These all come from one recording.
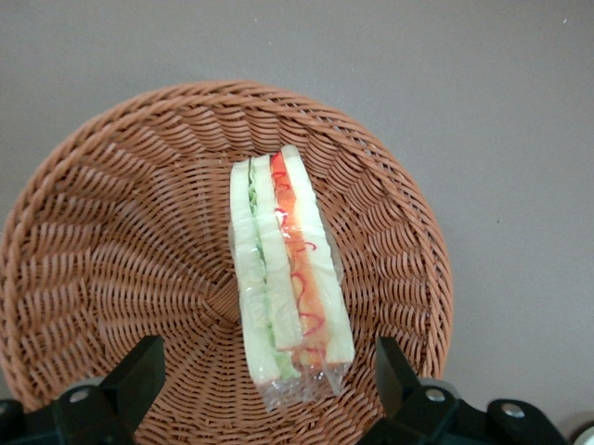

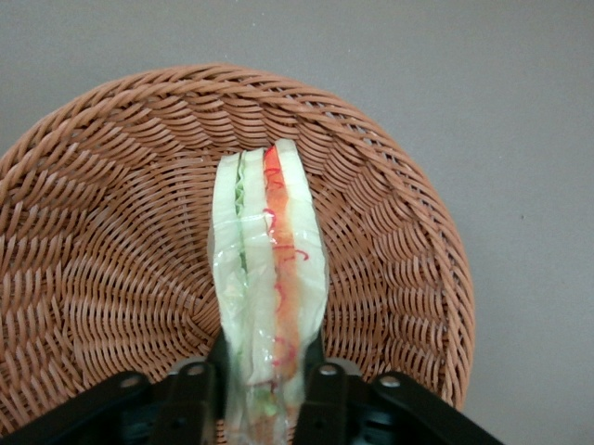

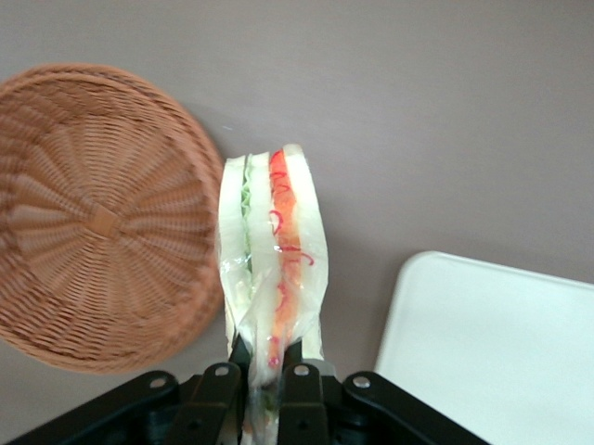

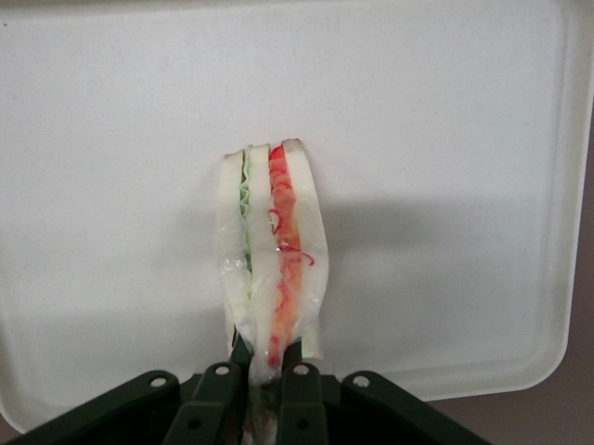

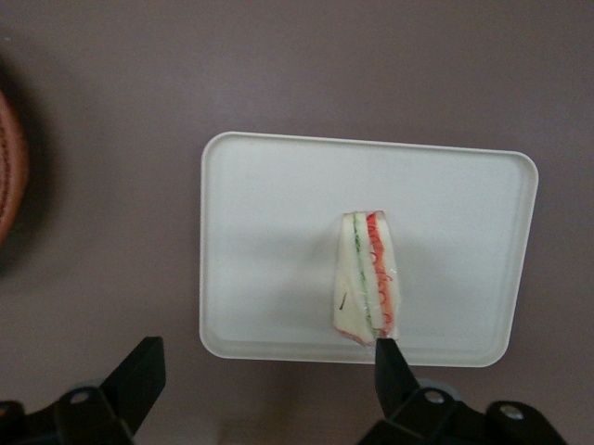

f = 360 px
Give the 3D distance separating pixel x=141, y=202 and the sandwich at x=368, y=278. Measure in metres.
0.265 m

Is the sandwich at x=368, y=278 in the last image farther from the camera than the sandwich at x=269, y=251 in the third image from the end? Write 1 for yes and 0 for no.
1

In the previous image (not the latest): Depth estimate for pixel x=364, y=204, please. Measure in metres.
0.228 m

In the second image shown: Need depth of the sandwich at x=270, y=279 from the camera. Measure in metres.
0.143 m

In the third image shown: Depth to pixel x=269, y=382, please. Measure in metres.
0.132 m

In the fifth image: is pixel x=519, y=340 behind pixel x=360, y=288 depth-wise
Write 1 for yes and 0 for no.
1

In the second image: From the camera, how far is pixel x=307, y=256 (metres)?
0.150 m

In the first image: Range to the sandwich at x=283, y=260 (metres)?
0.180 m

